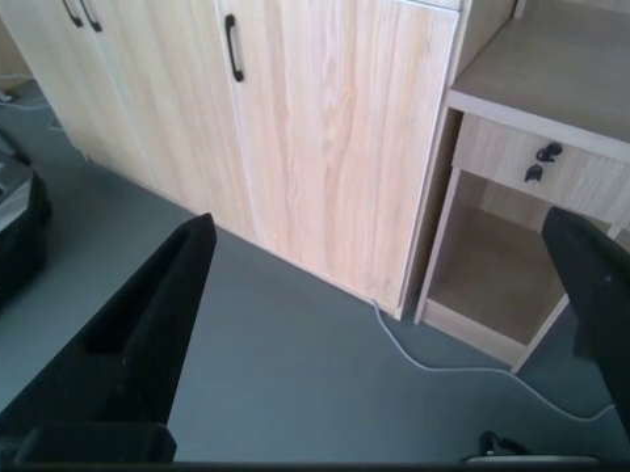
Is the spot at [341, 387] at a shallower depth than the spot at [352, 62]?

No

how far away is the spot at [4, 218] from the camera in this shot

113.7 cm

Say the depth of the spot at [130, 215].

142.6 cm

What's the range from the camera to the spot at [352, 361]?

111.4 cm

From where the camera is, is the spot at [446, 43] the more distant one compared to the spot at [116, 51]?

No

